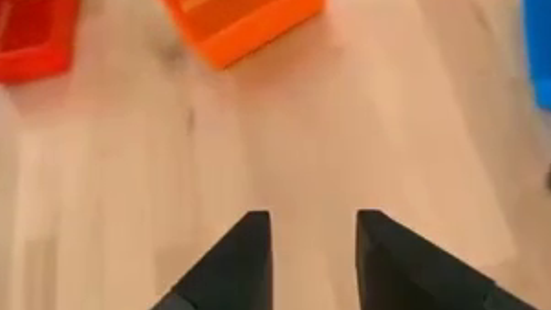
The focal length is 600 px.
When pixel [211, 290] and pixel [264, 142] are compared by distance to the camera, the closer is pixel [211, 290].
Pixel [227, 243] is at a depth of 9.0 cm.
Pixel [125, 125] lies at roughly 59.0 cm from the camera.
The distance from the camera to pixel [379, 276] is 9.3 cm.
The depth of pixel [182, 199] is 53.1 cm.
In camera coordinates, pixel [345, 199] has a depth of 49.4 cm.
The straight-line distance between pixel [211, 290] and pixel [182, 199] is 46.6 cm.
